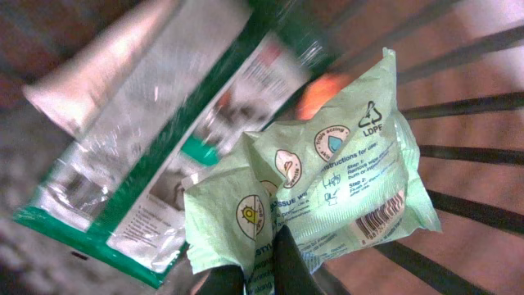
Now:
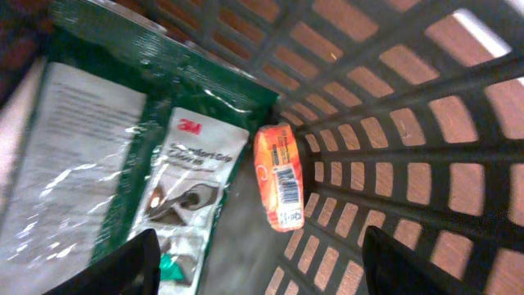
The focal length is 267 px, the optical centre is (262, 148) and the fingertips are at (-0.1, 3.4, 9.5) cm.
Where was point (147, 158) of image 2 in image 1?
[234, 63]
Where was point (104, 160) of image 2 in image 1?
[207, 50]
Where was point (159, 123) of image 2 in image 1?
[252, 38]
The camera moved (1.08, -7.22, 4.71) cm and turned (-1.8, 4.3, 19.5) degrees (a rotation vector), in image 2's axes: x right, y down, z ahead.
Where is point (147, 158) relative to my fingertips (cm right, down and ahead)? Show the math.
In image 1: (234, 63)
Lens distortion: small
Without the rotation = (234, 63) rotated by (1.8, -4.3, -19.5) degrees = (185, 71)
Parallax in y = 71 − 158 = -87 px
Pixels from centre = 71 − 148 = -77 px
Depth = (focal length × move down − pixels from centre × move ahead) ÷ parallax = (267 × (-7.22) − (-77) × 4.71) ÷ (-87) = (-1927.74 − (-362.67)) ÷ (-87) = -1565.07 ÷ (-87) = 18.0 cm
Right of the camera = (x − centre x) × depth ÷ focal length = (147 − 262) × 18.0 ÷ 267 = -7.8 cm
Down from the camera = (y − centre y) × depth ÷ focal length = (158 − 148) × 18.0 ÷ 267 = 0.7 cm
Offset = (right, down, depth) − fingertips = (-7.8, 0.7, 18.0) − (-0.1, 3.4, 9.5) = (-7.7, -2.7, 8.5) cm
Would closing now pinch that exact spot? no
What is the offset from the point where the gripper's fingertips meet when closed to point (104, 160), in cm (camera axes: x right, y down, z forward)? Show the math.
In image 1: (207, 50)
Lens distortion: small
Without the rotation = (207, 50) rotated by (1.8, -4.3, -19.5) degrees = (153, 67)
Parallax in y = 67 − 160 = -93 px
Pixels from centre = 67 − 148 = -81 px
Depth = (focal length × move down − pixels from centre × move ahead) ÷ parallax = (267 × (-7.22) − (-81) × 4.71) ÷ (-93) = (-1927.74 − (-381.51)) ÷ (-93) = -1546.23 ÷ (-93) = 16.6 cm
Right of the camera = (x − centre x) × depth ÷ focal length = (104 − 262) × 16.6 ÷ 267 = -9.8 cm
Down from the camera = (y − centre y) × depth ÷ focal length = (160 − 148) × 16.6 ÷ 267 = 0.7 cm
Offset = (right, down, depth) − fingertips = (-9.8, 0.7, 16.6) − (-0.1, 3.4, 9.5) = (-9.7, -2.7, 7.1) cm
Would closing now pinch that exact spot? no
